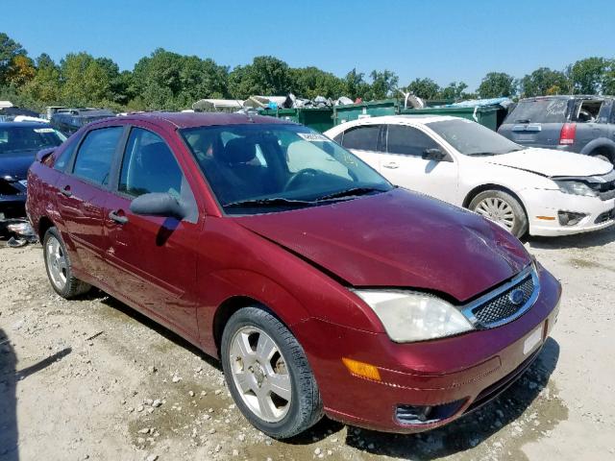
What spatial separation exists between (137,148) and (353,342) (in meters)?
2.20

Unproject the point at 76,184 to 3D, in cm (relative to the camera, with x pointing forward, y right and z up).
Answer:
(395, -186, 37)

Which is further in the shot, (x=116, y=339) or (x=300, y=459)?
(x=116, y=339)

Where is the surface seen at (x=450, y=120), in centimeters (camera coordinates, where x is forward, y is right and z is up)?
(681, 198, 153)

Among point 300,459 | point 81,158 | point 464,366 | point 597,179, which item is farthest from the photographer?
point 597,179

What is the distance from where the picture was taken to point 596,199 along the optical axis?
218 inches

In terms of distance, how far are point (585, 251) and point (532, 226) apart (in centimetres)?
70

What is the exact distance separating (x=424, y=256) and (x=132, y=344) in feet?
8.02

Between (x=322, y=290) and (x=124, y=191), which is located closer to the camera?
(x=322, y=290)

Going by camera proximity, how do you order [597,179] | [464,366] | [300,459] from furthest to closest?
[597,179]
[300,459]
[464,366]

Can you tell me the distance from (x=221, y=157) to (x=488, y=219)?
1.76m

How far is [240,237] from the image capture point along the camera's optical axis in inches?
98.5

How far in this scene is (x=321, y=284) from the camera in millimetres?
2146

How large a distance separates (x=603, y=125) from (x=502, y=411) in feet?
26.2

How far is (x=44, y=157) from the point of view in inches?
191

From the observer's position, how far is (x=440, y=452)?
246cm

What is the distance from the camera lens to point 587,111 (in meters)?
9.37

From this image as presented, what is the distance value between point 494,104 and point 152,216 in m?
11.3

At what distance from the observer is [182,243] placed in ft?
9.23

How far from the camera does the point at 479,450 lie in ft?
8.10

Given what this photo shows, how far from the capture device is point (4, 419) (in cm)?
288

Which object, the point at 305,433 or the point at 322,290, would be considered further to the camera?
the point at 305,433

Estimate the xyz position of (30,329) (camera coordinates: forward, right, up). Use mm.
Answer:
(4059, -2291, -822)
